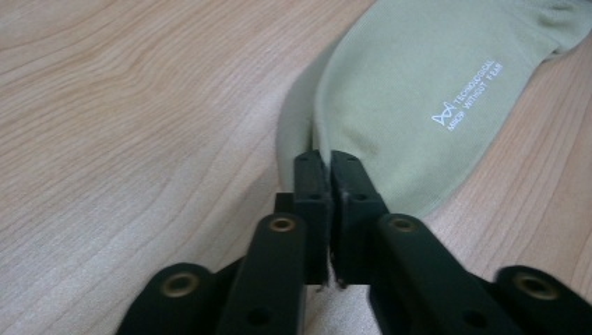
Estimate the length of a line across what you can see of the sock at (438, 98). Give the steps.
Real size ~ 7.7 cm
Endpoints: (353, 26), (491, 143)
Size in the image = sqrt((491 - 353)**2 + (143 - 26)**2) = 181 px
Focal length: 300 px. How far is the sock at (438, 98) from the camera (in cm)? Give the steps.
Distance = focal length * real size / size in the image = 300 * 7.7 / 181 = 12.8 cm
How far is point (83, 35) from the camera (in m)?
0.129
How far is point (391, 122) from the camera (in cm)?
11.7
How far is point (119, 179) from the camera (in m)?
0.110
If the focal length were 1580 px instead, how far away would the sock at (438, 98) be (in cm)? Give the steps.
Distance = focal length * real size / size in the image = 1580 * 7.7 / 181 = 67.2 cm
